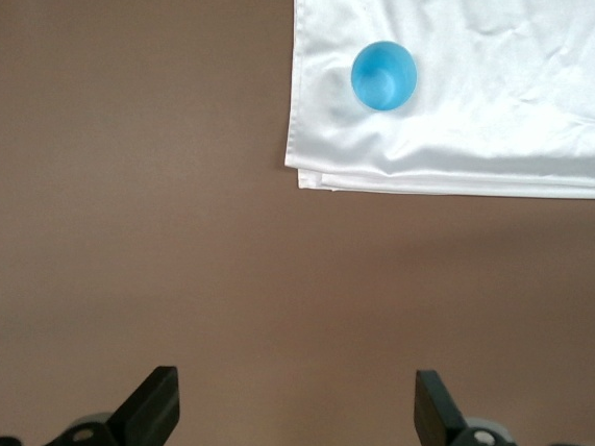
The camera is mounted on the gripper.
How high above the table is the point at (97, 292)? Its height is 0.0in.
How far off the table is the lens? The camera is at 22.0in.
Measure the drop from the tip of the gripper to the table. The drop is 16.1in.
